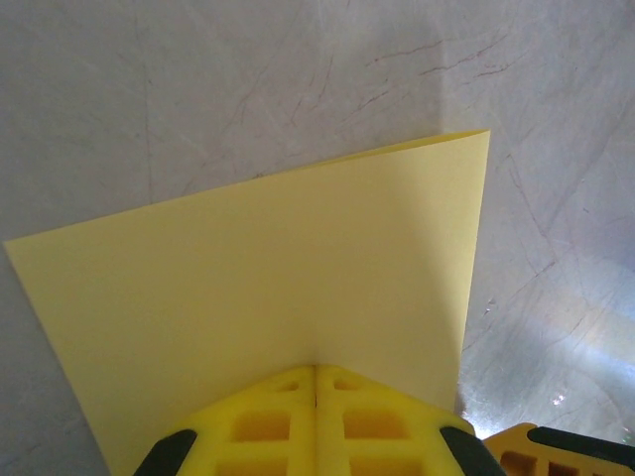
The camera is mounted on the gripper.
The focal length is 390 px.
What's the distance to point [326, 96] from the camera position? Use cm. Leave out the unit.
7.2

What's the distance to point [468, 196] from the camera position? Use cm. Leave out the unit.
10.1

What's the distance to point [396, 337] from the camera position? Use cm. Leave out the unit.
10.3

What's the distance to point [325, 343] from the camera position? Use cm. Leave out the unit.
9.1

